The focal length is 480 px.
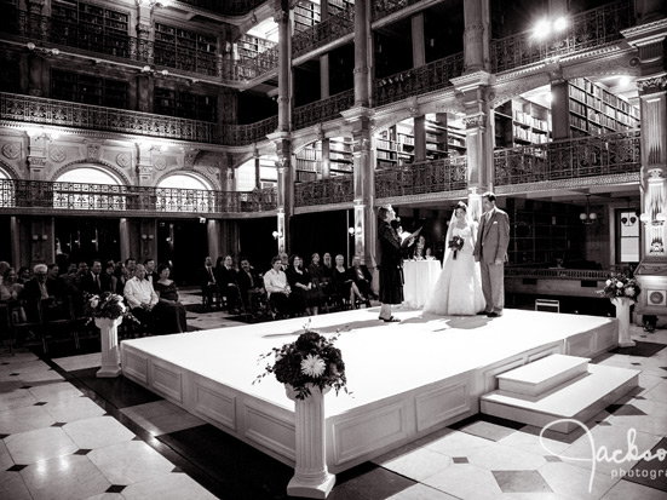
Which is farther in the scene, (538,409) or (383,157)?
(383,157)

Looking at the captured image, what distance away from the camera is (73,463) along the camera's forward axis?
3.25 metres

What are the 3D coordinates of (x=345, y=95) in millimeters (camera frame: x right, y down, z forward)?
(358, -4571, 14053)

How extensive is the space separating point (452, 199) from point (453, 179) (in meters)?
0.48

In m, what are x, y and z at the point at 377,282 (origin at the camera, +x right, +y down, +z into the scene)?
(1.18, 0.88, 12.88)

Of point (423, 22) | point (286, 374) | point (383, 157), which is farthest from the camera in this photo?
point (383, 157)

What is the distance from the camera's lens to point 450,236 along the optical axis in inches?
267

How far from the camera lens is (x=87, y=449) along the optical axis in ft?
11.4

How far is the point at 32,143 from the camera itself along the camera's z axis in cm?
1490

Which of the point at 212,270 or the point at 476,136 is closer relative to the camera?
the point at 476,136

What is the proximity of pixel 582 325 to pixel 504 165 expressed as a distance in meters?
5.14

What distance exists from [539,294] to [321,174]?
8.48 m

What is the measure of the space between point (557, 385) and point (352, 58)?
13.0 metres

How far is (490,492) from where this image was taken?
8.91 ft

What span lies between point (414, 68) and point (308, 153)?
5870mm

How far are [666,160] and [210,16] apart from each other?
51.5 feet

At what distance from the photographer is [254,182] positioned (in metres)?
19.0

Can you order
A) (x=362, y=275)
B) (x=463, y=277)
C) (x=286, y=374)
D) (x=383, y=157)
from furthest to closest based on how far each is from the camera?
(x=383, y=157), (x=362, y=275), (x=463, y=277), (x=286, y=374)

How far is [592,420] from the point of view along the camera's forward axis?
12.4ft

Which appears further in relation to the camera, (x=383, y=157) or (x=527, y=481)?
(x=383, y=157)

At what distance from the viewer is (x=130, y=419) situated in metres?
4.11

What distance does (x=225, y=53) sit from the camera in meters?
18.7

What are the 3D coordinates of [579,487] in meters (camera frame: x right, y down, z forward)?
(1.42, 1.37, 2.74)
